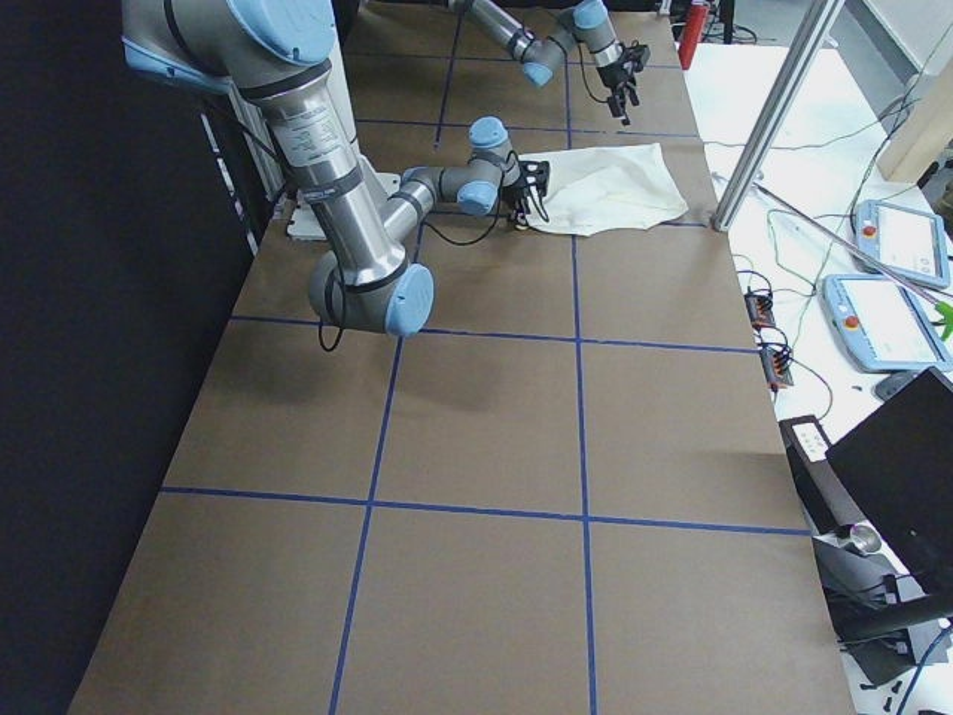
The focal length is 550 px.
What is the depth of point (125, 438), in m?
0.99
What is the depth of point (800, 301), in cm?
143.6
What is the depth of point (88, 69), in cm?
82.5
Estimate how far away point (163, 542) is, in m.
0.98
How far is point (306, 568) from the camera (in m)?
0.95
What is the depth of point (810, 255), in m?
1.53
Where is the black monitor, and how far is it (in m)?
(900, 459), 0.861 m
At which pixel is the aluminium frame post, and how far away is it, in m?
(767, 128), 1.190 m
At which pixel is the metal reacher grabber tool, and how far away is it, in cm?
(943, 319), 132.9 cm
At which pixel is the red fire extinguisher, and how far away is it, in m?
(696, 26), 1.969 m
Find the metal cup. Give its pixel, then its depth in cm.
(867, 538), 106.1 cm
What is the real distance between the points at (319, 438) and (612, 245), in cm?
85.7
